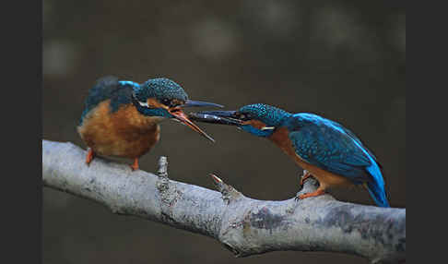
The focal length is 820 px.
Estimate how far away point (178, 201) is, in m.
0.669
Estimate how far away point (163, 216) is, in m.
0.680
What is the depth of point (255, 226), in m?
0.614
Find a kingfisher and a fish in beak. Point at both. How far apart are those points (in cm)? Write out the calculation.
Kingfisher: pixel (309, 146), depth ≈ 60.5 cm
Fish in beak: pixel (217, 117), depth ≈ 60.5 cm
Offset across the image ≈ 7.1 cm
Depth offset = 60.5 - 60.5 = 0.0 cm
Total distance = √(offset across the image² + depth offset²) = √(7.1² + 0.0²) = 7.1 cm
